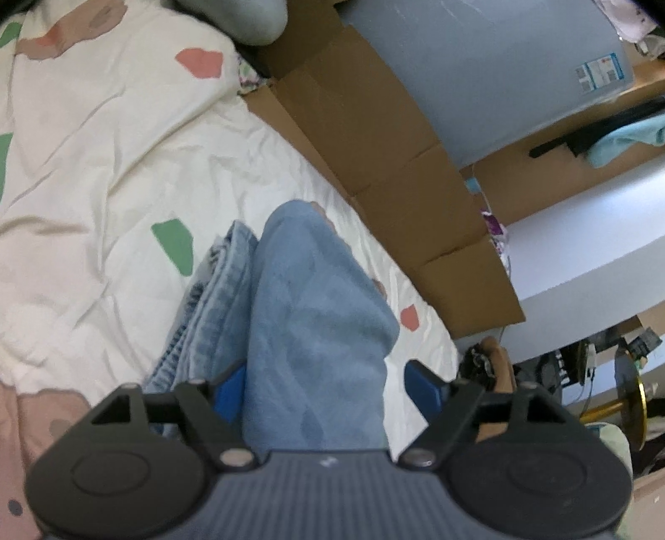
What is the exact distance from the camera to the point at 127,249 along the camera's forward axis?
21.0cm

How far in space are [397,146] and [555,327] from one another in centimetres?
54.1

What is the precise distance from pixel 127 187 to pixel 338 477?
27.6cm

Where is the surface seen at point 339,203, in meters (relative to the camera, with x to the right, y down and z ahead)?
(0.012, -0.112, 0.511)

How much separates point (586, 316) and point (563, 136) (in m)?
0.493

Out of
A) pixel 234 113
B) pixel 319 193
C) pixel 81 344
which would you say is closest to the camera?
pixel 81 344

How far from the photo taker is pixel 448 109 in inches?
19.65

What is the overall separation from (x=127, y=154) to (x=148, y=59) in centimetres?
13.2

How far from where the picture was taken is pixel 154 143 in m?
0.245

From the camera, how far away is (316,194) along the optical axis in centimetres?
45.8

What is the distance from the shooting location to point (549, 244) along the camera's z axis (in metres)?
0.729

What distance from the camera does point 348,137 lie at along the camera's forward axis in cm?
55.6

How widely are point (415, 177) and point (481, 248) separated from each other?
19.5 centimetres

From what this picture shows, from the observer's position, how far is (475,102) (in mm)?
475

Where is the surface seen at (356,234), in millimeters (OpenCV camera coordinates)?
(41, -61, 519)

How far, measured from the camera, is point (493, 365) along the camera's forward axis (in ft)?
1.907

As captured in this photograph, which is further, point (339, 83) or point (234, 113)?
point (339, 83)

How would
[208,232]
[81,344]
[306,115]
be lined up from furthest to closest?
[306,115], [208,232], [81,344]

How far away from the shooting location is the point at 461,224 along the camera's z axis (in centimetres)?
55.9

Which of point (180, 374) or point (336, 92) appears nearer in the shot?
point (180, 374)

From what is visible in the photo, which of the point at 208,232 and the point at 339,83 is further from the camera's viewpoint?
the point at 339,83

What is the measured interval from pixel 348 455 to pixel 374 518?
0.062 ft

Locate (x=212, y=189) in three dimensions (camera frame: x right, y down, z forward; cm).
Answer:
(-12.7, -8.7, 30.2)
